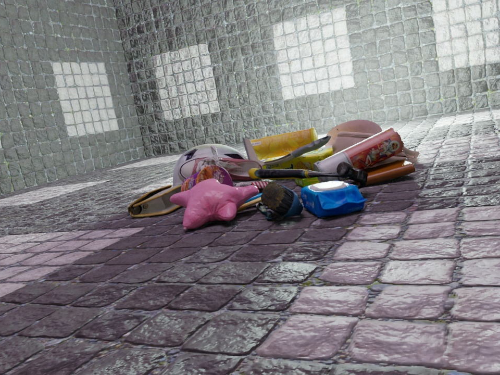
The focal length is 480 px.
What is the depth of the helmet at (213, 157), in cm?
145.9
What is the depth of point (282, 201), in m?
0.940
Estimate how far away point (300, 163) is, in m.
1.432
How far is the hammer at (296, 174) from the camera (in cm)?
111.7
